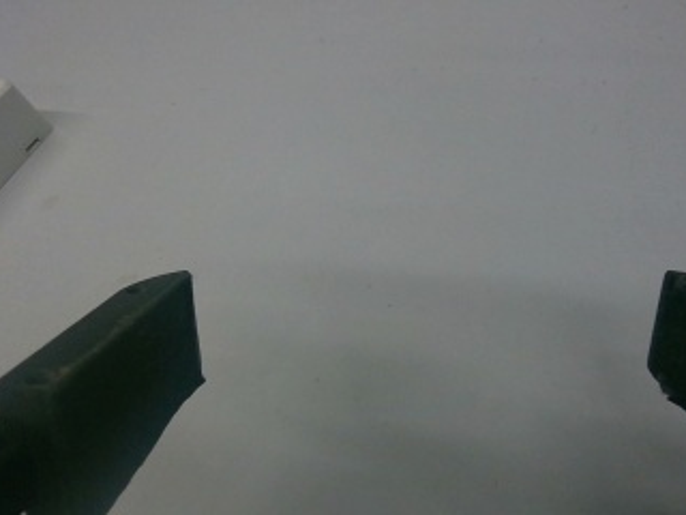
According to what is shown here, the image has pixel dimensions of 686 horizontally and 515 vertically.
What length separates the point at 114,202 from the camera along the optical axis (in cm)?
18.4

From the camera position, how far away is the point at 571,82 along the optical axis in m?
0.184

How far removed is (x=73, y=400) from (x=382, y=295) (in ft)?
0.304

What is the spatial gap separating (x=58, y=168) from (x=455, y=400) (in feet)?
0.601

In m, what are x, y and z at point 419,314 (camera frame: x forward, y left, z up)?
(0.135, -0.023, -0.017)

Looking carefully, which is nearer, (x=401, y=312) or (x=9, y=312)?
(x=401, y=312)

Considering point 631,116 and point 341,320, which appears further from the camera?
point 631,116

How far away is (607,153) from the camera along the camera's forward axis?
6.27 inches

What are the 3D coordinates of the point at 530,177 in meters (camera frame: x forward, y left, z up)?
(0.158, -0.066, 0.028)

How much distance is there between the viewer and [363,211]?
16.1 cm

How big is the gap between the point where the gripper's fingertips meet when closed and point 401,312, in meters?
0.027

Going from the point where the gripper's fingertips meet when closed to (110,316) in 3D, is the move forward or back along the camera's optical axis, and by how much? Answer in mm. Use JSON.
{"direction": "back", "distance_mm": 38}

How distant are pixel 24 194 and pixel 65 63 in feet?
0.317

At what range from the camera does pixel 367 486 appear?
0.366 ft

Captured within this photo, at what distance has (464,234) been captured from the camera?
0.149 metres

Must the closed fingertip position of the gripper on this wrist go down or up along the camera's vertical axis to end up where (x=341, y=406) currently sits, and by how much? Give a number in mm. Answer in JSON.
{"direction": "down", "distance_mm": 33}

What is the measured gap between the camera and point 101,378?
0.066 meters

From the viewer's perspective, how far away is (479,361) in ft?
0.408

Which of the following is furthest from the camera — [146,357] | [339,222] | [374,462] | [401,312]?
[339,222]

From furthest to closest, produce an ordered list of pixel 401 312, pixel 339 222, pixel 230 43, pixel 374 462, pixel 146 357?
pixel 230 43 > pixel 339 222 > pixel 401 312 > pixel 374 462 > pixel 146 357

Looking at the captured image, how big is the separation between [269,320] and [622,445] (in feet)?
0.327

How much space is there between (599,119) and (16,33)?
31.4 cm

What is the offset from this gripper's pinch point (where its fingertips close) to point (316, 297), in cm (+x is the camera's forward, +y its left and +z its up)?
(3.3, 2.5, -0.6)

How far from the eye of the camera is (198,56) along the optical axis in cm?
23.7

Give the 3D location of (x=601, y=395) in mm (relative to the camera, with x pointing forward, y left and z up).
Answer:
(114, -66, -35)

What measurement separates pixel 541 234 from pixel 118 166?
0.165 metres
